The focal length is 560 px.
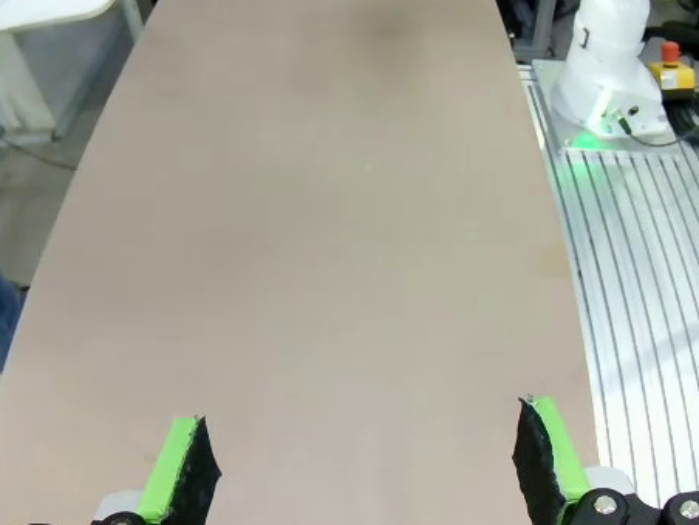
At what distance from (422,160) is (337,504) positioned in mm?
404

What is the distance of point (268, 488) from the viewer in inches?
17.86

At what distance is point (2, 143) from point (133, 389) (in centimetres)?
205.1

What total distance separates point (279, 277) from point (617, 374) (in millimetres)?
438

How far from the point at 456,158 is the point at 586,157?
0.323 m

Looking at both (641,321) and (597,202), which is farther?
(597,202)

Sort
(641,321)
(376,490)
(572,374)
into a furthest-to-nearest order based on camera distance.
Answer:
(641,321) → (572,374) → (376,490)

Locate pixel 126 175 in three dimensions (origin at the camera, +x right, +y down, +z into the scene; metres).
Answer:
(-0.281, -0.110, 0.665)

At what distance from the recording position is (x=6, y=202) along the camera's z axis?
6.047 ft

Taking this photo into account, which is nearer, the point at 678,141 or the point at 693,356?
the point at 693,356

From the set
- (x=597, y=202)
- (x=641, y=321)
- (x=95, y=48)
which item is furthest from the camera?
(x=95, y=48)

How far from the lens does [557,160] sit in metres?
0.849

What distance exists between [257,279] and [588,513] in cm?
50.7

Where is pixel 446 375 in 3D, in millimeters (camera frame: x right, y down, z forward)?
(91, 105, 512)

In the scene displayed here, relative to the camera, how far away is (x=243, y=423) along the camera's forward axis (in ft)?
1.600

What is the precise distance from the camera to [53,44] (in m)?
1.934

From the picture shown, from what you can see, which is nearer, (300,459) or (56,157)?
(300,459)

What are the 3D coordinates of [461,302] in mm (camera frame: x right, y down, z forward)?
(112, 40, 554)

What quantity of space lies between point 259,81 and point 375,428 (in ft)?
1.680

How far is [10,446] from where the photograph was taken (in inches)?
18.35

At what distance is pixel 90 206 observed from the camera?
0.639 metres

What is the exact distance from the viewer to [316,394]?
50.3 cm

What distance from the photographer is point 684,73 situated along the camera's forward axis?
0.884m
